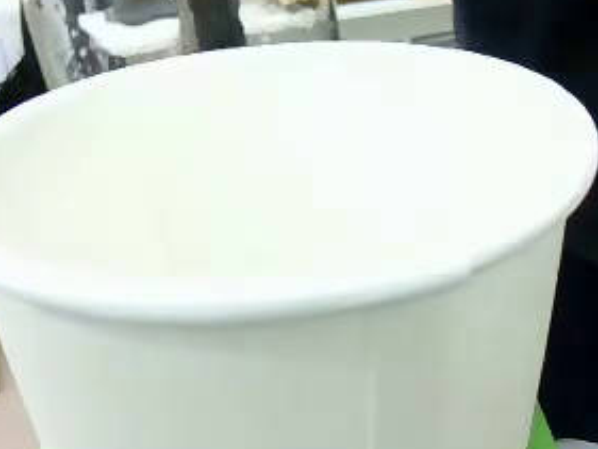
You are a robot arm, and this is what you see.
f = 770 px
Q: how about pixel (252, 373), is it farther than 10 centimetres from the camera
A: no
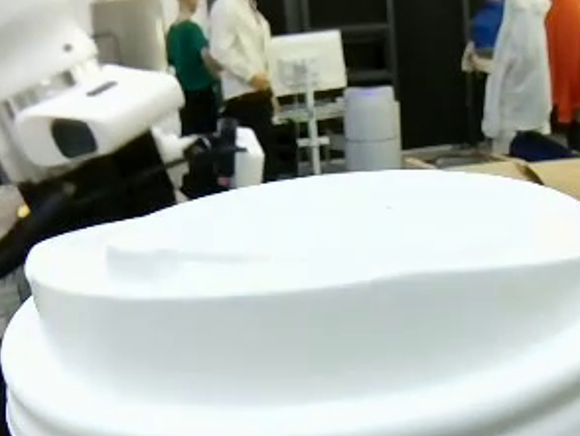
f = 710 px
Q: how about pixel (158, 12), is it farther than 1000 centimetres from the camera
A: no
